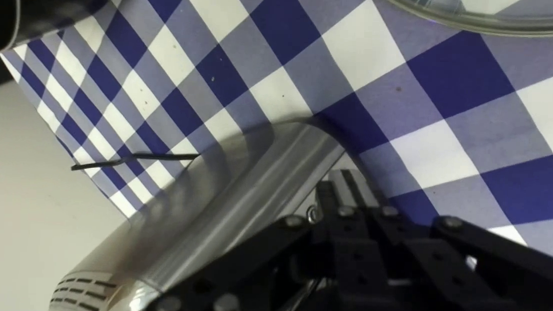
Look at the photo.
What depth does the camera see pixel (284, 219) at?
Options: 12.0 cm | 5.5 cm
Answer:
12.0 cm
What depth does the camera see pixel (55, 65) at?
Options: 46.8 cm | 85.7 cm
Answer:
46.8 cm
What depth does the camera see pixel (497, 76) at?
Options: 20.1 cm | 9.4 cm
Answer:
20.1 cm
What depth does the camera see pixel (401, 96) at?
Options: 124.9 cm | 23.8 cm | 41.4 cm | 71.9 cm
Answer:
23.8 cm
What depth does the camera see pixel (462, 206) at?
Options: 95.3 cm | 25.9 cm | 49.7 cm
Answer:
25.9 cm
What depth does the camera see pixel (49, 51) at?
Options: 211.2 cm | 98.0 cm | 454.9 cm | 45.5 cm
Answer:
45.5 cm
